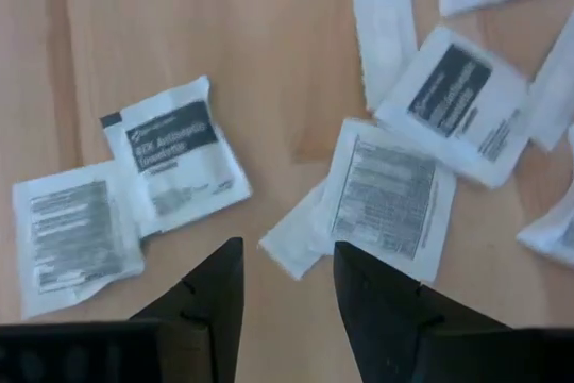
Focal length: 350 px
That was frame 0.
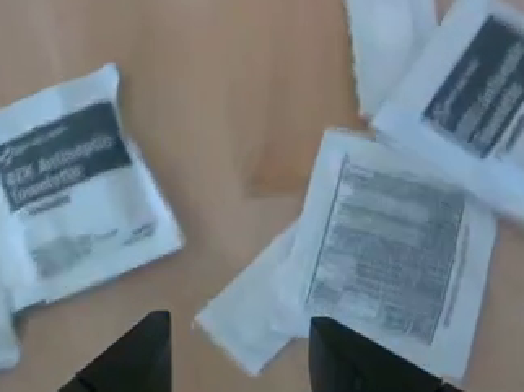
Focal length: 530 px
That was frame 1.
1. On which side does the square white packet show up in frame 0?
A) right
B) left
B
